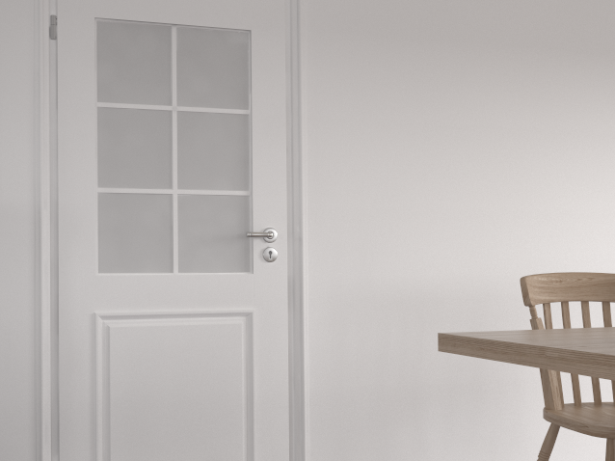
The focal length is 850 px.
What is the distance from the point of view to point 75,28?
10.2 ft

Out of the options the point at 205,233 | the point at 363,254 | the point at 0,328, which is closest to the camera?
the point at 0,328

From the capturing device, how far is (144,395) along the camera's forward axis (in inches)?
123

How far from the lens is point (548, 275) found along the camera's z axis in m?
2.97

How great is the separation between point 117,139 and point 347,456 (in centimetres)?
153

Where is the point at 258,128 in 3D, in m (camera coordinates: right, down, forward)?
(-0.19, -0.40, 3.33)

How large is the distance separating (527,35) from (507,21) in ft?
0.37

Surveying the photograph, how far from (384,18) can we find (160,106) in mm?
1012

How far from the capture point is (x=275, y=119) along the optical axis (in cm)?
336

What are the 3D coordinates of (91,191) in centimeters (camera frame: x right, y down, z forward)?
(-79, -14, 309)

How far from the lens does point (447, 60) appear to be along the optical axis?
365cm

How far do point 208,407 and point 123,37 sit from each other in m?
1.43

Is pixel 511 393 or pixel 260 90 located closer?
pixel 260 90

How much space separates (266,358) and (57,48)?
1.40m

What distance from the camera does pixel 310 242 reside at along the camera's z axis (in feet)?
11.1

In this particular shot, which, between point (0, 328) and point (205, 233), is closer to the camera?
point (0, 328)

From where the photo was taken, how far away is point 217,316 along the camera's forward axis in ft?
10.6

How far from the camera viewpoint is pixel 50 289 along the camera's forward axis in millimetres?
3032

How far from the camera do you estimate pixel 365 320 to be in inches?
136

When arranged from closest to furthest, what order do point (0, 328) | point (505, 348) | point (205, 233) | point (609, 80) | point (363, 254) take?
point (505, 348), point (0, 328), point (205, 233), point (363, 254), point (609, 80)

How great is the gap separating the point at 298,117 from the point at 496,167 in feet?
3.01

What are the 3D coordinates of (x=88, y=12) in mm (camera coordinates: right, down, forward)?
(-804, -801, 3114)

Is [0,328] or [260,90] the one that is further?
[260,90]
